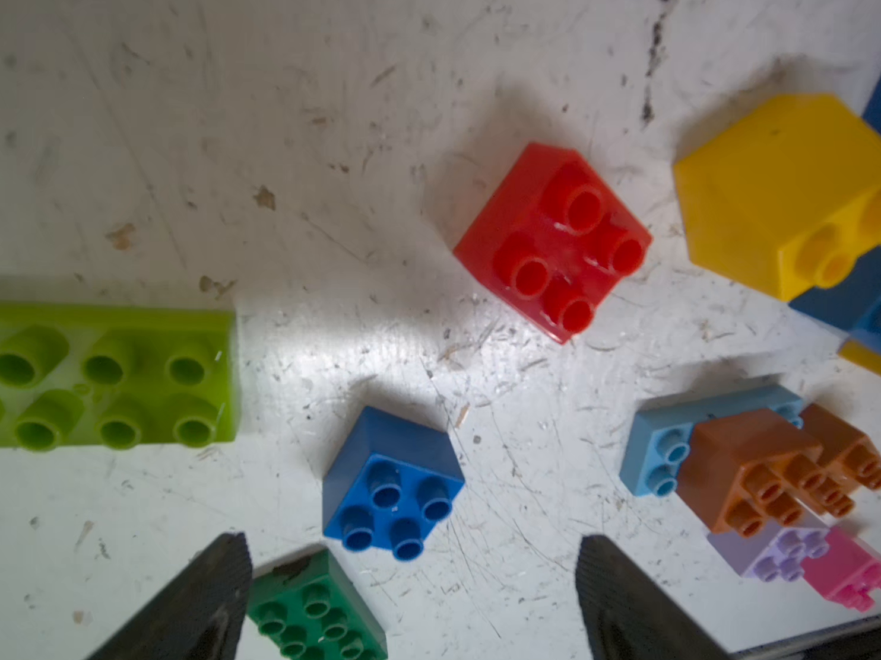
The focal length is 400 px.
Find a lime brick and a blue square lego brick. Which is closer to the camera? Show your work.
Lime brick: pixel (37, 377), depth ~ 8.2 cm
Blue square lego brick: pixel (393, 481), depth ~ 10.4 cm
Comparison: 8.2 < 10.4
Closer to the camera: lime brick
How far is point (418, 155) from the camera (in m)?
0.092
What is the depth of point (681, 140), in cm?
10.3
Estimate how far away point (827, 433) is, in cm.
15.6
